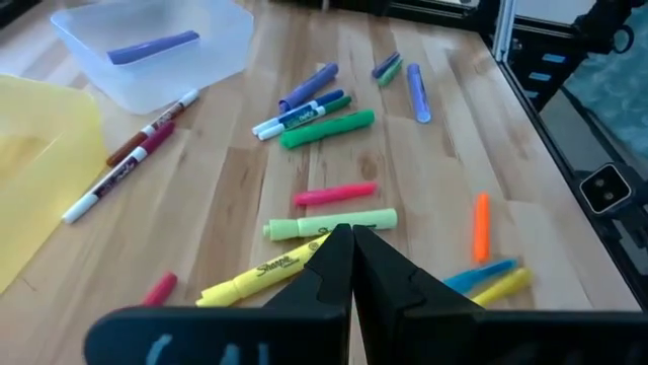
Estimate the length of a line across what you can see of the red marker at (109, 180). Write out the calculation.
Real span ≈ 13.5 cm
Endpoints: (65, 221), (174, 122)
Span in the image = √((174 - 65)² + (221 - 122)²) = 147 px
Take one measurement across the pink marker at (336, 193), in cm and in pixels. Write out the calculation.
Real span ≈ 8.5 cm
Endpoints: (294, 201), (375, 187)
Span in the image = √((375 - 294)² + (201 - 187)²) = 82 px
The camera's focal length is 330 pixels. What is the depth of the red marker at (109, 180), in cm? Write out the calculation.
Distance from the camera = focal length · real span / span in the image = 330 · 13.5 / 147 = 30.3 cm
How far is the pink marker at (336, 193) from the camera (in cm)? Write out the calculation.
Distance from the camera = focal length · real span / span in the image = 330 · 8.5 / 82 = 34.2 cm
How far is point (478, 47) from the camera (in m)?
0.590
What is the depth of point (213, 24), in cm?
45.4
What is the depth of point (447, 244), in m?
0.311
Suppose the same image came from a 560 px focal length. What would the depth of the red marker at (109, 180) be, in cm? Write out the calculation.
Distance from the camera = focal length · real span / span in the image = 560 · 13.5 / 147 = 51.4 cm
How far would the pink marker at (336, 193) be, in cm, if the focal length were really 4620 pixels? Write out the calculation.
Distance from the camera = focal length · real span / span in the image = 4620 · 8.5 / 82 = 478.9 cm
